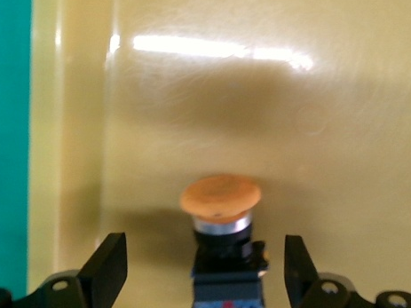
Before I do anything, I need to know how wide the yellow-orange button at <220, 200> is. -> roughly 38 millimeters
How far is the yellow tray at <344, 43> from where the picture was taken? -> Looks like 174 millimeters.
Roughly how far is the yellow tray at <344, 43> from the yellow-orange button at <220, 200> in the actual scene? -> They're about 99 millimeters apart.
